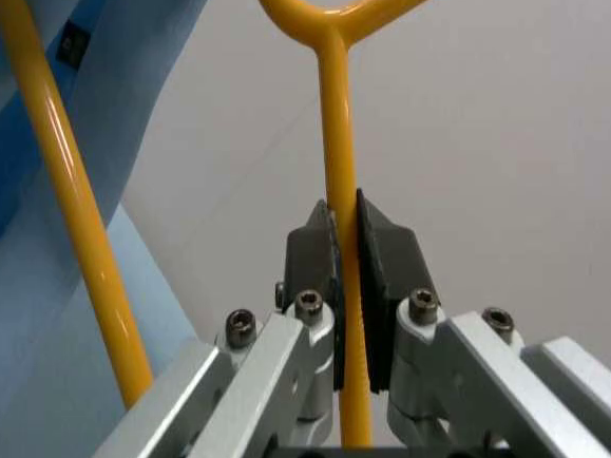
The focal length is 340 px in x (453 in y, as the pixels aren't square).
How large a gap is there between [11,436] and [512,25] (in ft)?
3.132

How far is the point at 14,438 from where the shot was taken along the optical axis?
1.627 ft

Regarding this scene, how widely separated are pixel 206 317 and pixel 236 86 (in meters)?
0.326

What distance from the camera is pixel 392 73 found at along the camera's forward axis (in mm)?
619

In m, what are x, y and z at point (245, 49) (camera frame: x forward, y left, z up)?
(0.642, 0.113, 0.253)

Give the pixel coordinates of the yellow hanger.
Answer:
(335, 109)

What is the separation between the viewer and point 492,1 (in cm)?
62.0

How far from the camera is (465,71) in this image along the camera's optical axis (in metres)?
0.612

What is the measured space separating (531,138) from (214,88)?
0.579m

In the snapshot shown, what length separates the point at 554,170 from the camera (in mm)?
581

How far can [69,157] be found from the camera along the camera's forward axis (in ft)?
0.405

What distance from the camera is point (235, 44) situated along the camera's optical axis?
64.6 centimetres

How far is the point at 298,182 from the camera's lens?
62.0 centimetres

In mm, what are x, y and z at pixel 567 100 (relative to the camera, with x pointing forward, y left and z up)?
(590, -464, 170)

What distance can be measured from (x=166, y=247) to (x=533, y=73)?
71.6cm
